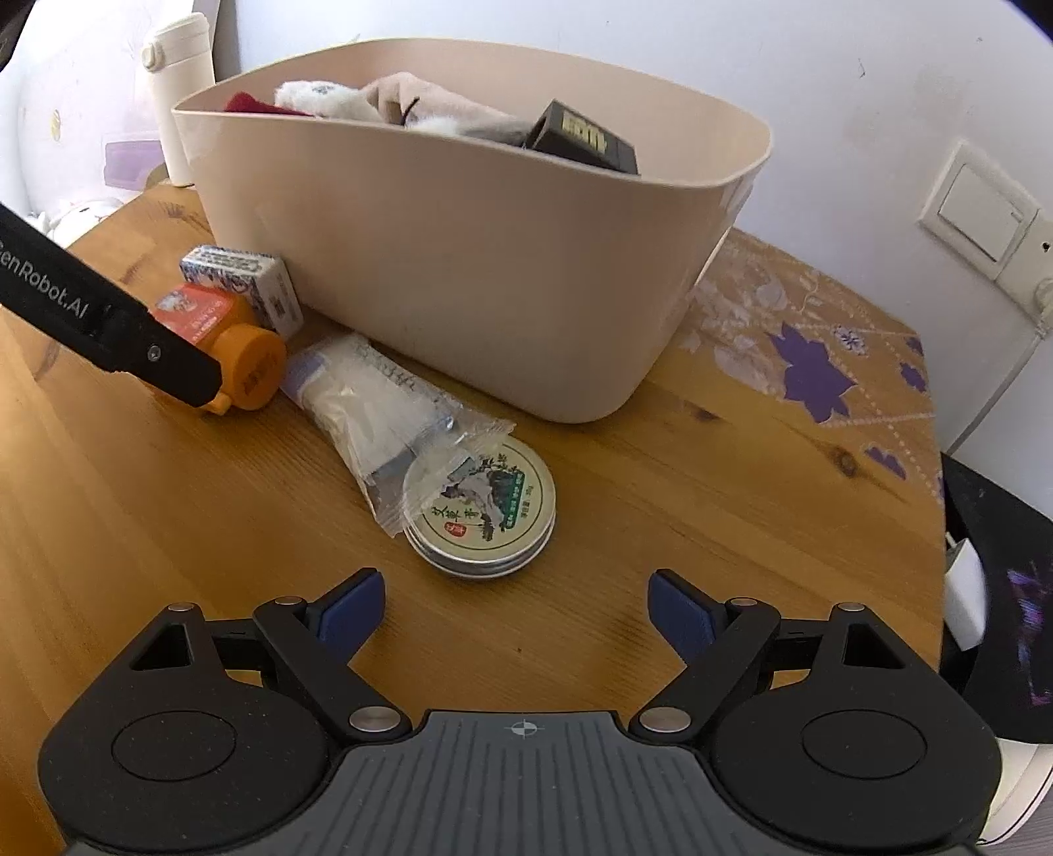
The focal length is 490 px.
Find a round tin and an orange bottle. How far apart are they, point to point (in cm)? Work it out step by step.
Round tin: pixel (484, 510), depth: about 15.8 cm
Orange bottle: pixel (223, 328), depth: about 17.3 cm
Difference across the image: about 13.8 cm
Depth difference = 17.3 - 15.8 = 1.5 cm
Total distance = sqrt(difference across the image^2 + depth difference^2) = sqrt(13.8^2 + 1.5^2) = 13.9 cm
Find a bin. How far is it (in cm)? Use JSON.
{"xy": [494, 263], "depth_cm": 14.0}
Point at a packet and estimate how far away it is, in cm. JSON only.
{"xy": [369, 411], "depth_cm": 16.6}
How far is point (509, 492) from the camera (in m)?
0.16
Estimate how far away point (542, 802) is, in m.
0.04
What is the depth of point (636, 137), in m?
0.25
